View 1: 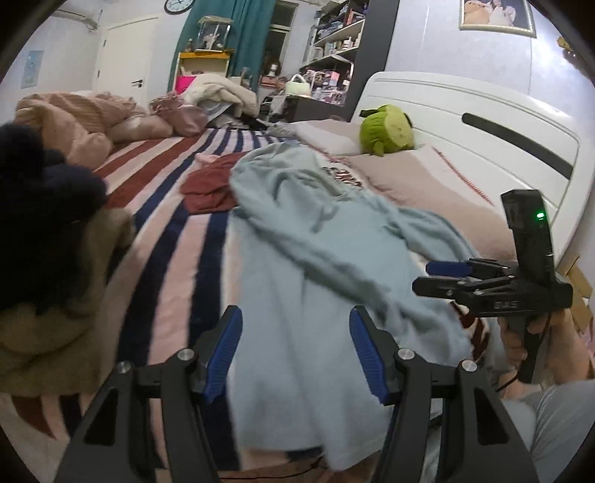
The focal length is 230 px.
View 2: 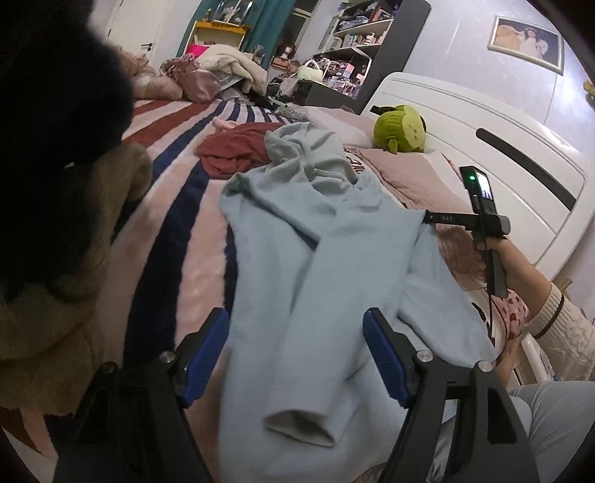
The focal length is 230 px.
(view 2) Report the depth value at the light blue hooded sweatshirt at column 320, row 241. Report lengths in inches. 9.3 inches.
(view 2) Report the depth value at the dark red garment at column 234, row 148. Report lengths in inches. Around 14.0 inches.
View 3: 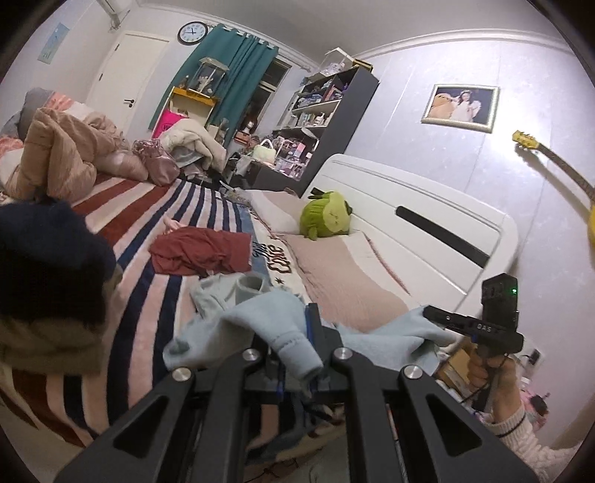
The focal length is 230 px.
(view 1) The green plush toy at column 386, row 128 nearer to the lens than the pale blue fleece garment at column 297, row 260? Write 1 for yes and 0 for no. 0
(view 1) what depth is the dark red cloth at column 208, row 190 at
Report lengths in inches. Looks like 15.7 inches.
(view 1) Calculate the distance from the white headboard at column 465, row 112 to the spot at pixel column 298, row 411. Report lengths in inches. 44.4 inches or so.
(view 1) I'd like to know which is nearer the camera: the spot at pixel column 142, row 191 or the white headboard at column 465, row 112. The spot at pixel column 142, row 191 sits closer.
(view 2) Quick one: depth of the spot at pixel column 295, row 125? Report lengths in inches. The depth is 15.9 inches.
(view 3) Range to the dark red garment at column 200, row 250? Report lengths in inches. It's roughly 22.5 inches from the lens.
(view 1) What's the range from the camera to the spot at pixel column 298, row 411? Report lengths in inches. Depth: 5.8 inches.
